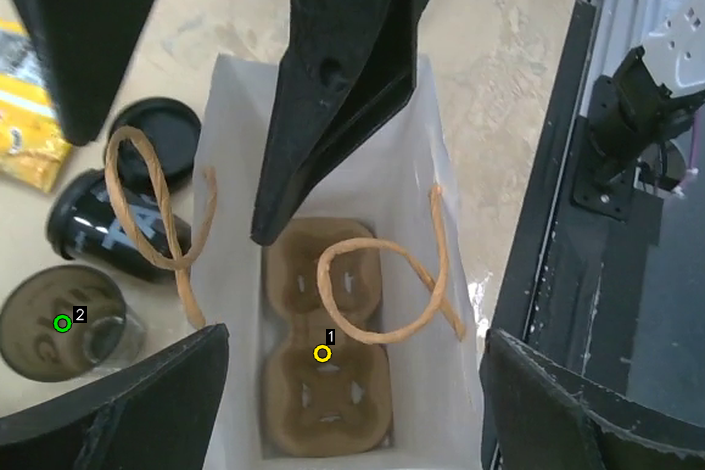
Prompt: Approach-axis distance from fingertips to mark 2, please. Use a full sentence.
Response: In the gripper's forward direction, the gap from the tips to mark 2 measures 6.0 inches.

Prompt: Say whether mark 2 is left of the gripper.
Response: Yes

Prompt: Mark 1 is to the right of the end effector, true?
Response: No

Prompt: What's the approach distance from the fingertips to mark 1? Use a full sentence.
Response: Counting only the direction the gripper points, mark 1 is ahead of the jaw tips by 5.6 inches.

